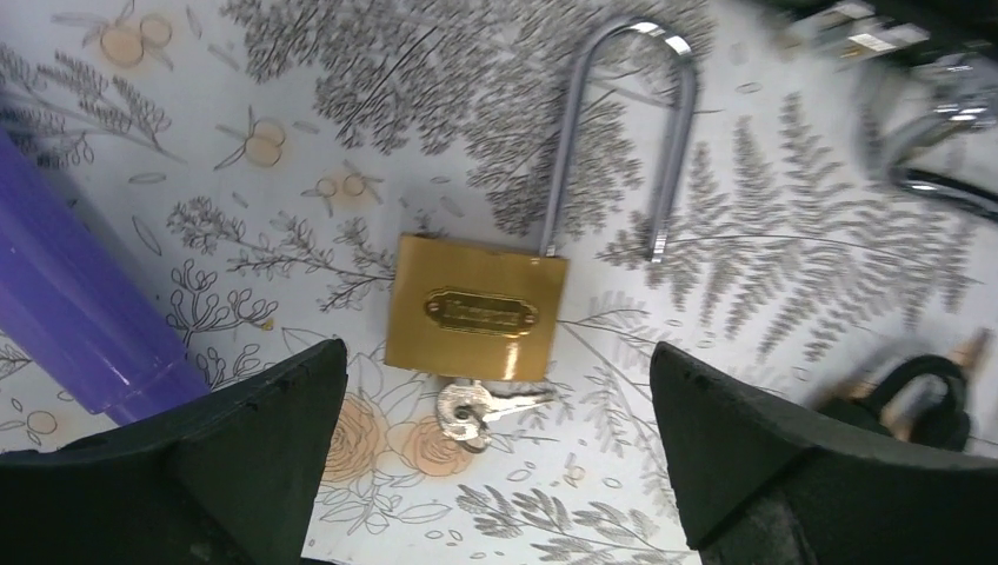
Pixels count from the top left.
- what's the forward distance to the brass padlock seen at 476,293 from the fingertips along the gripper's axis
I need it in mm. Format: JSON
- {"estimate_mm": 24}
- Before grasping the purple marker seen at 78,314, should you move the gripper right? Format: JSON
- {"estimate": false}
